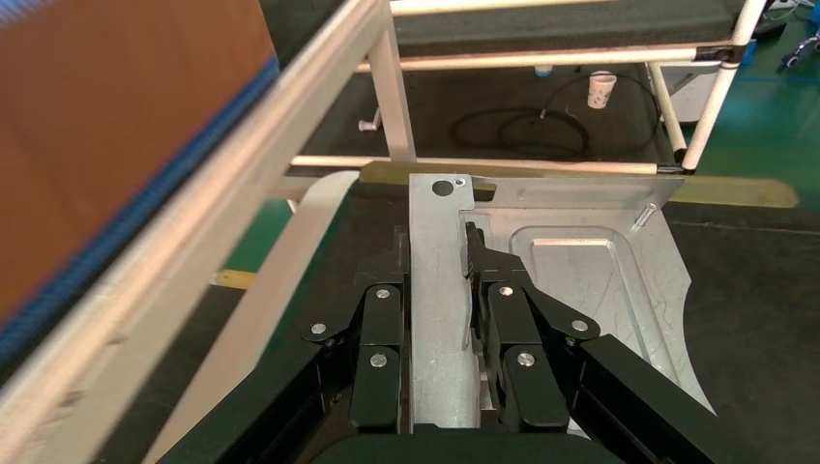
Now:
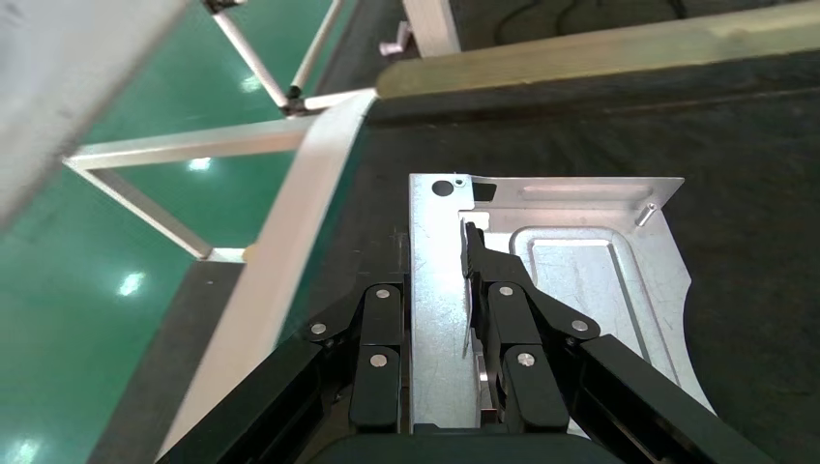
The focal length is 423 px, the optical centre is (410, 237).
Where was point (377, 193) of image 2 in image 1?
[353, 237]
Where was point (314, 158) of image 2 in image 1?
[311, 209]
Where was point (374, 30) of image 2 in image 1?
[355, 108]
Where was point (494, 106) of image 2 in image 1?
hidden
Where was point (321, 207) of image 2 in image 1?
[314, 241]
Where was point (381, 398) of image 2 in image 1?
on the gripper
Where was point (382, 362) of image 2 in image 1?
on the gripper
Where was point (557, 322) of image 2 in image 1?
on the gripper
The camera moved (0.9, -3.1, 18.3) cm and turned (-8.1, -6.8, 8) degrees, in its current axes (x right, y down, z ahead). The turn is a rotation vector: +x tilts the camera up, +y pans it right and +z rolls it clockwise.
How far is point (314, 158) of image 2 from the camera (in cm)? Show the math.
In image 1: (311, 209)
Lens distortion: small
Without the rotation = (311, 209) rotated by (8.1, 6.8, -8) degrees = (354, 160)
Parallax in x = 354 - 314 = 40 px
Pixels from centre = 354 - 410 = -56 px
Depth = (focal length * move right - pixels from centre * move ahead) / parallax = (423 * 0.9 - (-56) * 18.3) / 40 = (380.7 - (-1024.8)) / 40 = 1405.5 / 40 = 35.1 cm
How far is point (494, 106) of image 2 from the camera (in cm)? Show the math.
In image 1: hidden, so can't triangulate
Estimated depth: about 26.2 cm
